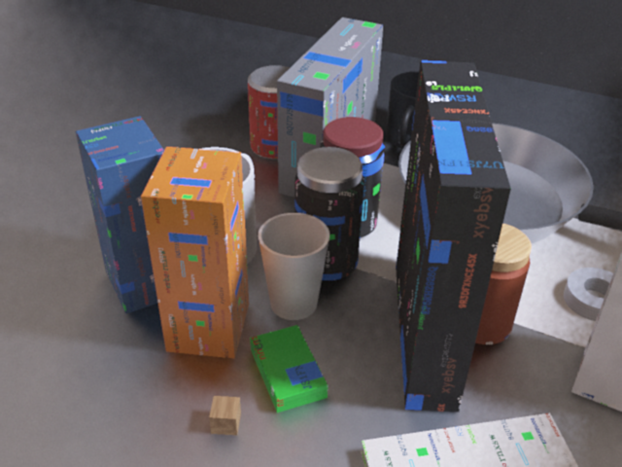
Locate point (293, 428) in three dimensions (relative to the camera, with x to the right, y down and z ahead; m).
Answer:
(-0.016, 0.178, 0.657)

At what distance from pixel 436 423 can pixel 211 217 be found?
280mm

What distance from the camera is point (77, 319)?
2.489 ft

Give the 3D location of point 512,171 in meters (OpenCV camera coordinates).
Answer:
(0.274, -0.084, 0.979)

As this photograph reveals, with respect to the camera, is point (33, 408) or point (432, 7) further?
point (432, 7)

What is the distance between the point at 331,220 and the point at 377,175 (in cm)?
10.2

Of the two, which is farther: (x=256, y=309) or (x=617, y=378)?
(x=256, y=309)

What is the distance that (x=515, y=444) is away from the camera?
0.628 m

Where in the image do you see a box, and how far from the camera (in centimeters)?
[288,368], 68.6 centimeters

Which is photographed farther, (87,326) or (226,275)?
(87,326)

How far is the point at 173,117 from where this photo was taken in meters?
1.089

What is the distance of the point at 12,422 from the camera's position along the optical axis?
657mm

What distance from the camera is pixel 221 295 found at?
66.6 centimetres

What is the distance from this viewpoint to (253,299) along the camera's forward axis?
2.581 feet

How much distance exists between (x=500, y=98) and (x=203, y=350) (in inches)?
26.85

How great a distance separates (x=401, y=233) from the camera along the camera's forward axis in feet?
2.533

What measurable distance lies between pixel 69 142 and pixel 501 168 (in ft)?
2.298

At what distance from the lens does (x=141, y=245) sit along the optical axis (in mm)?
723
